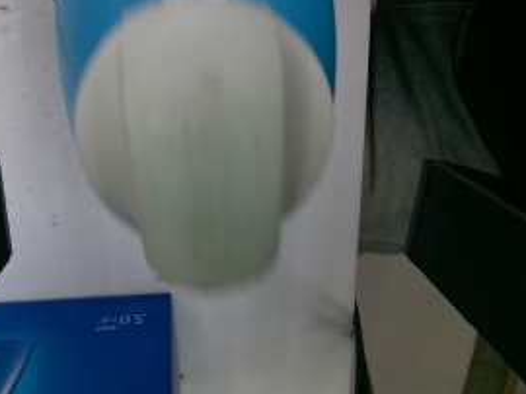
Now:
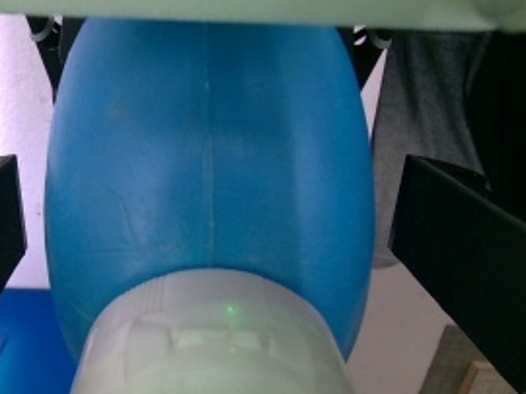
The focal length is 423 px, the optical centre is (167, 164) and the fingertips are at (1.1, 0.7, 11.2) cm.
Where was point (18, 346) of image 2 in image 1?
[44, 352]
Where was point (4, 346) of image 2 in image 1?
[31, 353]
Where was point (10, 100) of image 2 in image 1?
[19, 118]
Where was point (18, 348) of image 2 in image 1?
[45, 354]
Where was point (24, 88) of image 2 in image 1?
[30, 105]
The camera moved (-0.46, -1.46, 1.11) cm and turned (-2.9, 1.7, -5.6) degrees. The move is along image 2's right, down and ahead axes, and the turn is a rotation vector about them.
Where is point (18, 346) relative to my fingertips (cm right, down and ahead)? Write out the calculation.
In image 1: (44, 352)
Lens distortion: small
Corrected for the turn = (44, 352) rotated by (2.9, -1.7, 5.6) degrees = (16, 315)
Parallax in y = 315 − 346 = -31 px
Pixels from centre = 315 − 164 = 151 px
Depth = (focal length × move down − pixels from centre × move ahead) / parallax = (423 × (-1.46) − 151 × 1.11) / (-31) = (-617.58 − 167.61) / (-31) = -785.19 / (-31) = 25.3 cm
Right of the camera = (x − centre x) × depth / focal length = (18 − 167) × 25.3 / 423 = -8.9 cm
Down from the camera = (y − centre y) × depth / focal length = (346 − 164) × 25.3 / 423 = 10.9 cm
Offset = (right, down, depth) − fingertips = (-8.9, 10.9, 25.3) − (1.1, 0.7, 11.2) = (-10.0, 10.2, 14.1) cm
Is that point where the fingertips would close? no
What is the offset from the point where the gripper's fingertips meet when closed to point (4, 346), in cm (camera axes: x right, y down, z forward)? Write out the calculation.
In image 1: (31, 353)
Lens distortion: small
Corrected for the turn = (31, 353) rotated by (2.9, -1.7, 5.6) degrees = (3, 315)
Parallax in y = 315 − 346 = -31 px
Pixels from centre = 315 − 164 = 151 px
Depth = (focal length × move down − pixels from centre × move ahead) / parallax = (423 × (-1.46) − 151 × 1.11) / (-31) = (-617.58 − 167.61) / (-31) = -785.19 / (-31) = 25.3 cm
Right of the camera = (x − centre x) × depth / focal length = (4 − 167) × 25.3 / 423 = -9.7 cm
Down from the camera = (y − centre y) × depth / focal length = (346 − 164) × 25.3 / 423 = 10.9 cm
Offset = (right, down, depth) − fingertips = (-9.7, 10.9, 25.3) − (1.1, 0.7, 11.2) = (-10.8, 10.2, 14.1) cm
Is that point where the fingertips would close? no
